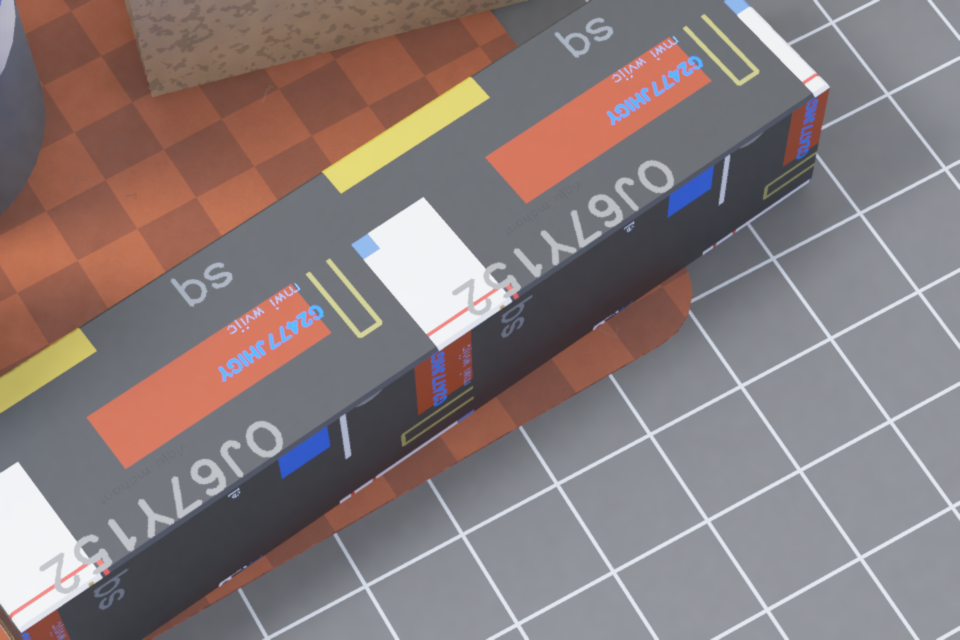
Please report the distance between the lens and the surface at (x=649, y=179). 52.3 centimetres
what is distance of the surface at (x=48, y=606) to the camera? 48.0 centimetres
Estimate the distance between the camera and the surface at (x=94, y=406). 50.0 centimetres
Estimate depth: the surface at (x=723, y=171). 53.1 centimetres
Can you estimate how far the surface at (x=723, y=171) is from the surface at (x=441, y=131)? 6.0 centimetres
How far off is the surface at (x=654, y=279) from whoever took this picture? 55.2 centimetres
